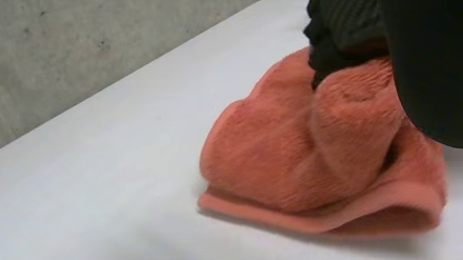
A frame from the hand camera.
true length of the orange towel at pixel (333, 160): 17 cm
